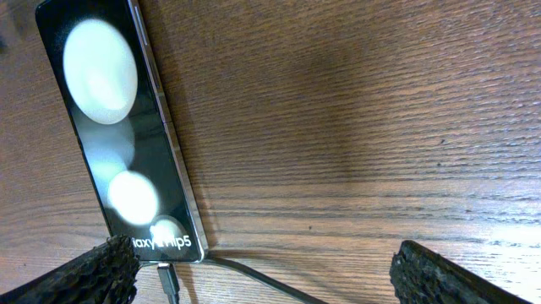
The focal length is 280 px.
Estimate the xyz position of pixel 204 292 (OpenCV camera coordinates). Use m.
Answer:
(-0.041, 0.092, 0.176)

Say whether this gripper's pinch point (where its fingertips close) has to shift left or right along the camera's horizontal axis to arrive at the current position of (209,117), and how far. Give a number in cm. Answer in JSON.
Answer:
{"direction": "left", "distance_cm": 3.1}

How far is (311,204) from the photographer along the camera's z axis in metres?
0.14

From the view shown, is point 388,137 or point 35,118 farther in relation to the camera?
point 35,118

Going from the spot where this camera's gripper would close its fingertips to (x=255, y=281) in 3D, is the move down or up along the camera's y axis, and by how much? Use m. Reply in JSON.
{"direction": "down", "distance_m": 0.041}

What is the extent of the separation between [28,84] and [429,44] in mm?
246

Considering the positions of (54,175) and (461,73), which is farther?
(54,175)

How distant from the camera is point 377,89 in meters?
0.11

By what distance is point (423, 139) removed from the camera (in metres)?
0.11

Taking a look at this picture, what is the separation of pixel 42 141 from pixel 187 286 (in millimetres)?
149

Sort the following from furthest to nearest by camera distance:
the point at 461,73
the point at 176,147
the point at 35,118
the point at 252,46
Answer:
1. the point at 35,118
2. the point at 176,147
3. the point at 252,46
4. the point at 461,73

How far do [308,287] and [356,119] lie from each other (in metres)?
0.09

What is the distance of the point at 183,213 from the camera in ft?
0.51

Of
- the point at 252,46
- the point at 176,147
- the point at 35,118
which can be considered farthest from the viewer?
the point at 35,118

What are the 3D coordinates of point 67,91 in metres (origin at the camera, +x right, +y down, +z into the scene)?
(-0.122, -0.036, 0.165)

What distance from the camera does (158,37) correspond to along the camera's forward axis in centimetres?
14.5

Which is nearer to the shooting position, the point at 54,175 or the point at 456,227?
the point at 456,227

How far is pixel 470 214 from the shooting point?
0.368 ft

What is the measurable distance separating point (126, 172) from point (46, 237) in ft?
0.43

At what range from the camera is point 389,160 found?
0.389ft

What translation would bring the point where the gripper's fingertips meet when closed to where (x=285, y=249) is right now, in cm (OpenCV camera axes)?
(0.9, 1.8, 5.3)

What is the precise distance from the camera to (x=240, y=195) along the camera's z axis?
0.490 ft

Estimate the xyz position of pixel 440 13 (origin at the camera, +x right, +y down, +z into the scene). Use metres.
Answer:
(0.064, -0.051, 0.101)

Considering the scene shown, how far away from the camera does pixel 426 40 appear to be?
10.4 cm

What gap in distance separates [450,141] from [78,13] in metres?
0.19

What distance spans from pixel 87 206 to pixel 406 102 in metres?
0.21

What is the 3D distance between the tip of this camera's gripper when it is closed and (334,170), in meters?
0.05
